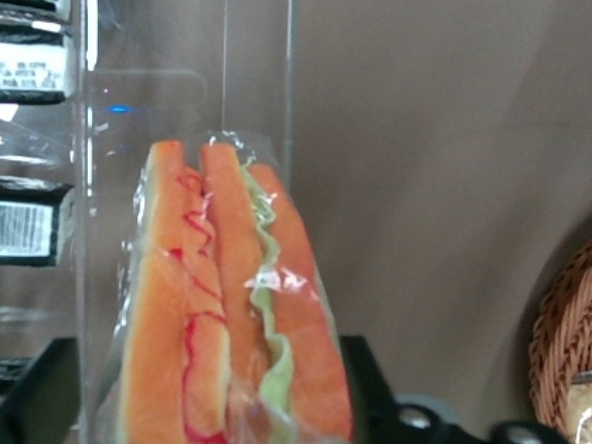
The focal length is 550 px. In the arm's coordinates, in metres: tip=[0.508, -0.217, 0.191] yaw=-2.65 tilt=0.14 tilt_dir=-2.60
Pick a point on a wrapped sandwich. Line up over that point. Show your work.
Wrapped sandwich: at (228, 332)
Where the gripper would land: (212, 350)
Offset right in the image: about 0.002 m
Offset up in the image: about 0.018 m
Image right, in the arm's axes = (cos(yaw), sin(yaw)) = (cos(-2.65), sin(-2.65)) = (-0.882, -0.472)
Image up, in the arm's axes = (-sin(yaw), cos(yaw)) = (0.472, -0.882)
Move = offset right * image right + offset up * image up = 0.002 * (-0.882, -0.472) + 0.018 * (0.472, -0.882) = (0.007, -0.017) m
Target = tip + move = (0.508, -0.217) + (0.007, -0.017) = (0.515, -0.234) m
Length of the move = sqrt(0.007^2 + (-0.017)^2) = 0.018 m
Lined up to begin with (within 0.02 m)? 0.018 < 0.02, so yes
